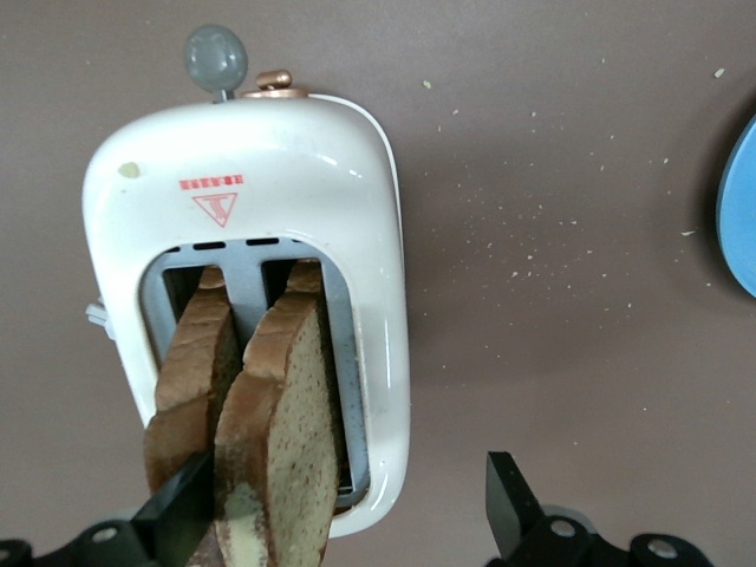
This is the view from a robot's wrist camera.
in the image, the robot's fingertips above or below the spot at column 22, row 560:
Above.
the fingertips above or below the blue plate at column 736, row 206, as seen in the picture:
Below.
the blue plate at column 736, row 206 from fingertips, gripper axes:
267 mm right, 107 mm up and 175 mm forward.
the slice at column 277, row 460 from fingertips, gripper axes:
24 mm left, 8 mm up and 15 mm back.
